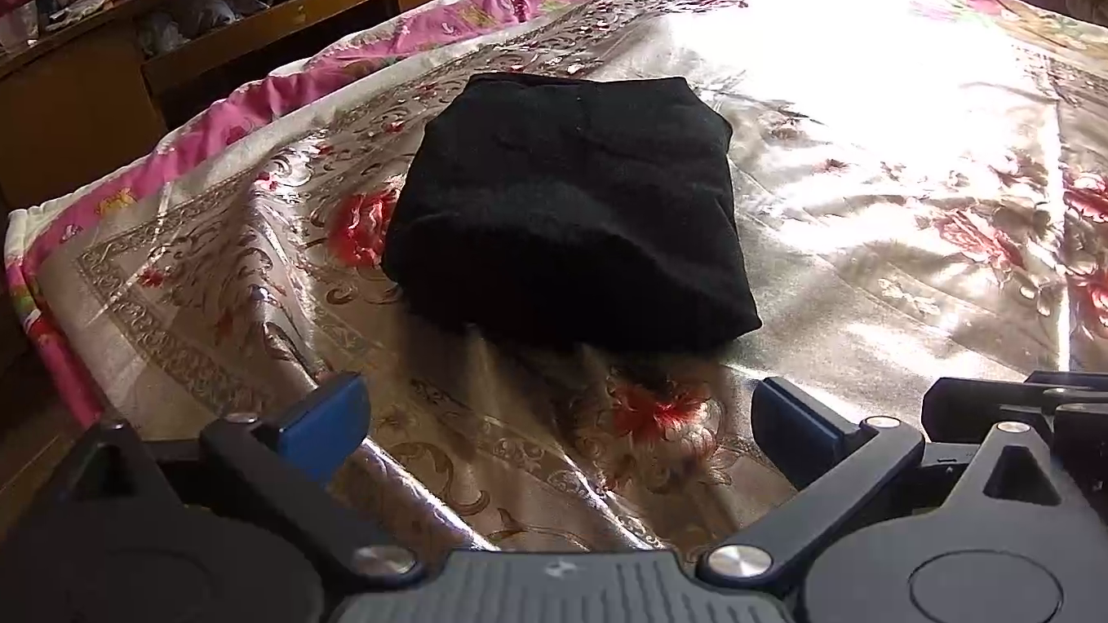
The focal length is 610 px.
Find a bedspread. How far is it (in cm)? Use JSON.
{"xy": [968, 178], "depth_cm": 42.5}
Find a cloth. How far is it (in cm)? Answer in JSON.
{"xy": [560, 212], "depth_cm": 31.6}
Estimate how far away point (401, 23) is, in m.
0.830
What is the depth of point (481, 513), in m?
0.246
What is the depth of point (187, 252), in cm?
43.4
